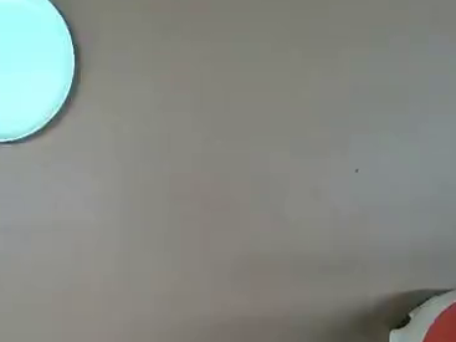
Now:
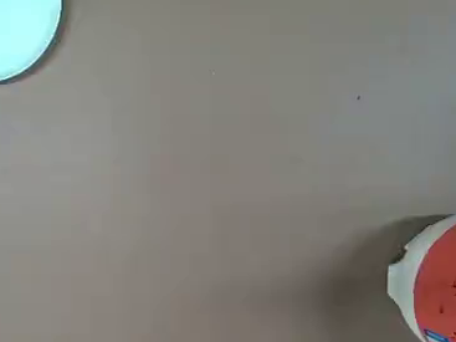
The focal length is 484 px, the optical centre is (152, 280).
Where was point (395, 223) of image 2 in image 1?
[394, 290]
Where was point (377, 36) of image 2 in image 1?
[375, 112]
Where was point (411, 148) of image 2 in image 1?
[409, 218]
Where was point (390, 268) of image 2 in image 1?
[392, 334]
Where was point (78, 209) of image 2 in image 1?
[81, 267]
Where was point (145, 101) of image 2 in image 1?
[152, 164]
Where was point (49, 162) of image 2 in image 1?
[53, 219]
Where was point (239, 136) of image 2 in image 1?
[242, 201]
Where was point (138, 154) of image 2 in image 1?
[142, 215]
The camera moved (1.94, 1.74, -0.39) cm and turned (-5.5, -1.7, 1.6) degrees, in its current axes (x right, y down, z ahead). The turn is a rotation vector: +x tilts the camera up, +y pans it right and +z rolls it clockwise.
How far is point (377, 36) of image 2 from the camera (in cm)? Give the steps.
Match in image 1: (375, 112)
Lens distortion: small
Without the rotation = (375, 112) rotated by (5.5, 1.7, -1.6) degrees = (396, 48)
Parallax in x = 396 - 377 = 19 px
Pixels from centre = 396 - 152 = 244 px
Depth = (focal length * move right - pixels from centre * move ahead) / parallax = (484 * 1.94 - 244 * (-0.39)) / 19 = (938.96 - (-95.16)) / 19 = 1034.12 / 19 = 54.4 cm
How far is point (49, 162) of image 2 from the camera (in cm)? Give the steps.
Match in image 1: (53, 219)
Lens distortion: small
Without the rotation = (53, 219) rotated by (5.5, 1.7, -1.6) degrees = (64, 174)
Parallax in x = 64 - 49 = 15 px
Pixels from centre = 64 - 152 = -88 px
Depth = (focal length * move right - pixels from centre * move ahead) / parallax = (484 * 1.94 - (-88) * (-0.39)) / 15 = (938.96 - 34.32) / 15 = 904.64 / 15 = 60.3 cm
